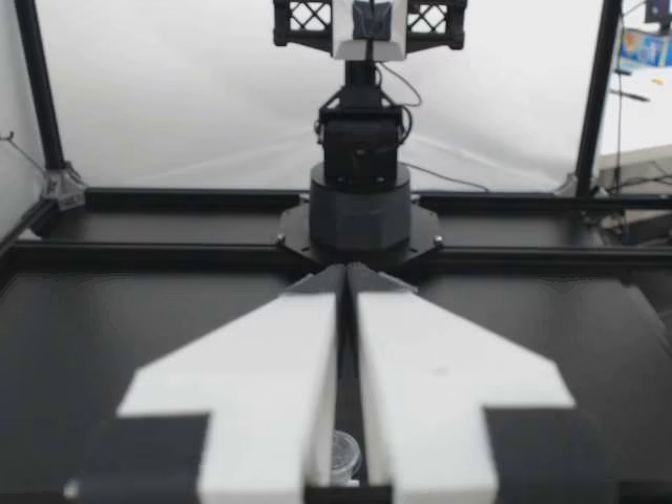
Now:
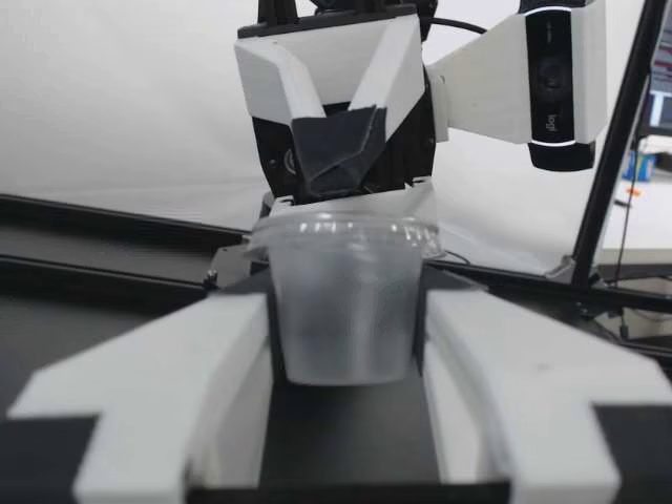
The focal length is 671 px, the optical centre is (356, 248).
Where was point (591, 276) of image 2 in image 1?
[592, 188]
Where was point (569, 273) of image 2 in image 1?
[573, 188]
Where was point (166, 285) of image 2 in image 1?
[247, 250]
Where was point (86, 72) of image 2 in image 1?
[153, 78]
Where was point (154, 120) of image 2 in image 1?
[213, 106]
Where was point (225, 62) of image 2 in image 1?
[262, 49]
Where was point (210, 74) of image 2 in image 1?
[252, 61]
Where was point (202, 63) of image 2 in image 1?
[243, 53]
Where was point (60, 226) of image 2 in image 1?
[157, 207]
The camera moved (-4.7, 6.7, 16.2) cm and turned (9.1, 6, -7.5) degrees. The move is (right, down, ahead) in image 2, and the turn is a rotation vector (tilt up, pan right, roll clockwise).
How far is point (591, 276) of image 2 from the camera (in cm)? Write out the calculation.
Same point in image 1: (592, 188)
Lens distortion: small
Without the rotation = (592, 188) rotated by (-9.1, -6, 7.5) degrees = (515, 321)
Disparity in x = 515 − 591 = -76 px
Pixels from centre = 515 − 356 = 159 px
Depth = (focal length × move right − pixels from centre × move ahead) ÷ disparity = (671 × (-4.7) − 159 × 16.2) ÷ (-76) = (-3153.7 − 2575.8) ÷ (-76) = -5729.5 ÷ (-76) = 75.4 cm
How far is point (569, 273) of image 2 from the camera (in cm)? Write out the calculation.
Same point in image 1: (573, 188)
Lens distortion: small
Without the rotation = (573, 188) rotated by (-9.1, -6, 7.5) degrees = (497, 318)
Disparity in x = 497 − 569 = -72 px
Pixels from centre = 497 − 356 = 141 px
Depth = (focal length × move right − pixels from centre × move ahead) ÷ disparity = (671 × (-4.7) − 141 × 16.2) ÷ (-72) = (-3153.7 − 2284.2) ÷ (-72) = -5437.9 ÷ (-72) = 75.5 cm
